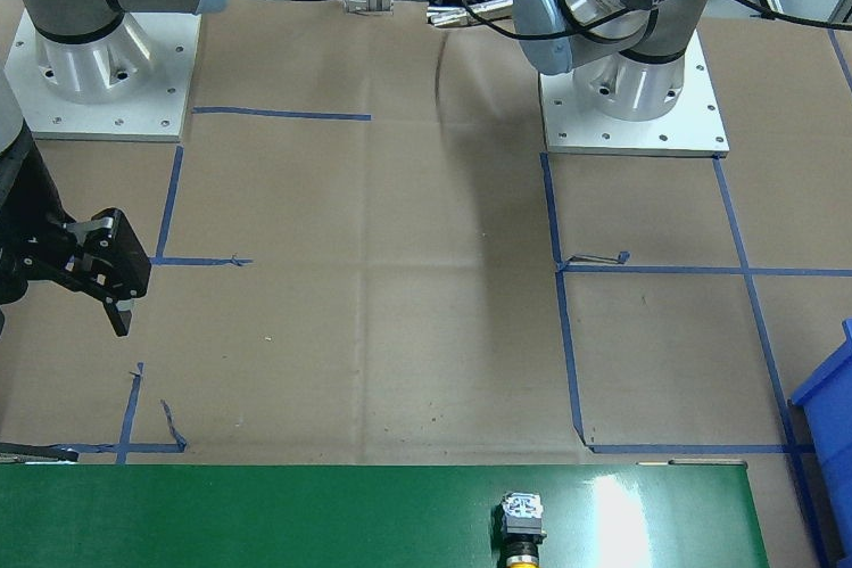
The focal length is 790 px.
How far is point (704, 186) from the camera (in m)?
1.065
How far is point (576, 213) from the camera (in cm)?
103.2
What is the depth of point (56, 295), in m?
0.932
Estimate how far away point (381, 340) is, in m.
0.918
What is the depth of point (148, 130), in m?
1.049
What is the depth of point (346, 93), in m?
1.108
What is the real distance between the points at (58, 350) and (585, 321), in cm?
61.0
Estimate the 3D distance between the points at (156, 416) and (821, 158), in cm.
93.4
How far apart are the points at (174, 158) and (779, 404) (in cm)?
80.9
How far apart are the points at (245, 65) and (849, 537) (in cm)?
96.8
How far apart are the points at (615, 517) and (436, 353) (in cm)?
27.6
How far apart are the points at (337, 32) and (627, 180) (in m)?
0.478
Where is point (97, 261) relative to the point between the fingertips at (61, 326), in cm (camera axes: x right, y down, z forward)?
4.4, -4.4, -4.3
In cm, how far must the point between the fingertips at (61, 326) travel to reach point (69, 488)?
23.6
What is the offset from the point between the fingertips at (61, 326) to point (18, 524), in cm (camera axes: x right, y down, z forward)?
-10.9, 18.1, 15.2
